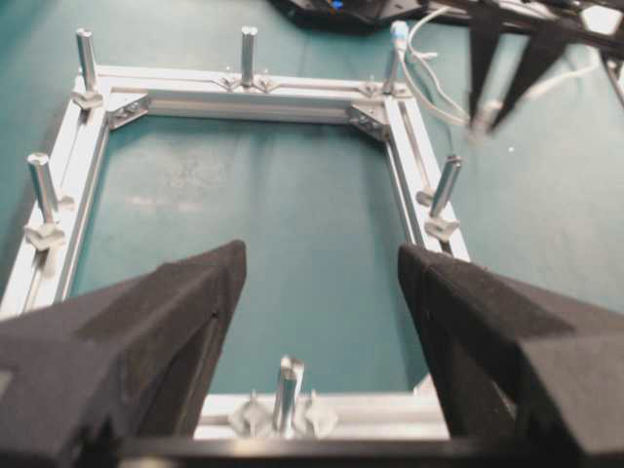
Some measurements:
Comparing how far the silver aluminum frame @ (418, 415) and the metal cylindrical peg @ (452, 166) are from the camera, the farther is the metal cylindrical peg.
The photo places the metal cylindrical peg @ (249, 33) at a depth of 530 mm.
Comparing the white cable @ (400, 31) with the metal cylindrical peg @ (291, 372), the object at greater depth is the white cable.
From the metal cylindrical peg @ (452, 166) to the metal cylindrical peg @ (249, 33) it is 218 mm.
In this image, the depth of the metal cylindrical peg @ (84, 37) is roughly 501 mm.
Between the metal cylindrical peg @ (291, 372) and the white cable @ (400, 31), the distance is 365 mm.
